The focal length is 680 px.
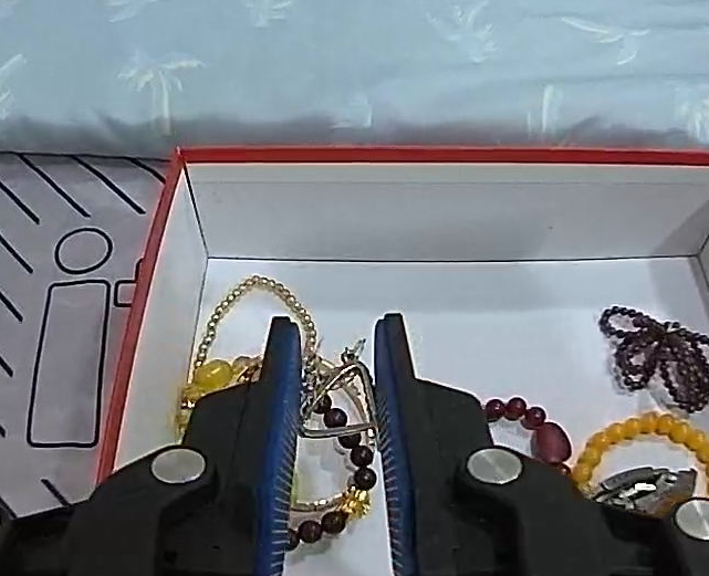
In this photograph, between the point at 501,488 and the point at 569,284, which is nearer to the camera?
the point at 501,488

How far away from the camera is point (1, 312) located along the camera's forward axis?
26.4cm

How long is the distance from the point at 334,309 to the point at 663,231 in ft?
0.47

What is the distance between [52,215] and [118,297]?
0.196 feet

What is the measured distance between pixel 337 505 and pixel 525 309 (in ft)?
0.36

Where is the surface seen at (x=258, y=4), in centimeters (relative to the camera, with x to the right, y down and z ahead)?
(-5.0, -14.6, 32.9)

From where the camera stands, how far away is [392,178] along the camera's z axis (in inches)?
9.63

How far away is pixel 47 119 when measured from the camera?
0.941 feet

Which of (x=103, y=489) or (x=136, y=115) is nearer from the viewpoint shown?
(x=103, y=489)

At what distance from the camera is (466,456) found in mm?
84

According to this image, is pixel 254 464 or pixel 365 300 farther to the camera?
pixel 365 300

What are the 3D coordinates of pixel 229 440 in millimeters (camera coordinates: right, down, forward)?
(-17, 22, 92)

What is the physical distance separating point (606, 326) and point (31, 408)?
0.23 m

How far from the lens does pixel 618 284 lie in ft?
0.91

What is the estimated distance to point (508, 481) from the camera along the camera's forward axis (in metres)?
0.08

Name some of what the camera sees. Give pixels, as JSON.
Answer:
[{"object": "yellow bracelet", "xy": [656, 442]}]

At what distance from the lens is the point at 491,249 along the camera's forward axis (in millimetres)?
277

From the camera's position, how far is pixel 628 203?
256 millimetres
